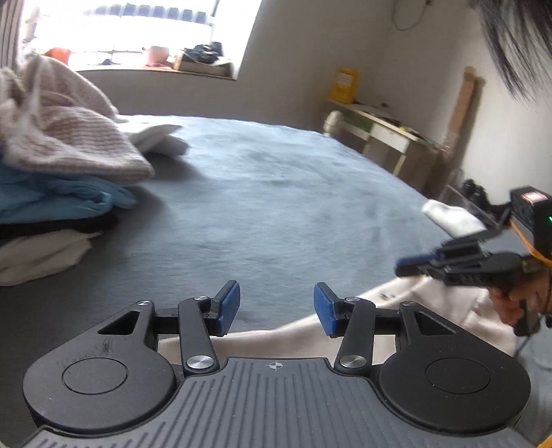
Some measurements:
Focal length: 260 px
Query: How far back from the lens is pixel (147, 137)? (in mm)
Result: 421 mm.
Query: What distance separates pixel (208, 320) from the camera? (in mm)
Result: 96 mm.
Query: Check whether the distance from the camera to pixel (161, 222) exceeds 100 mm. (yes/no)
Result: Yes.
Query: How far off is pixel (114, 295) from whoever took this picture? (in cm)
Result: 21.0 cm.
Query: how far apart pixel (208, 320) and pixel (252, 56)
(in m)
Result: 1.708 m.
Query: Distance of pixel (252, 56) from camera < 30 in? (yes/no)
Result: No.
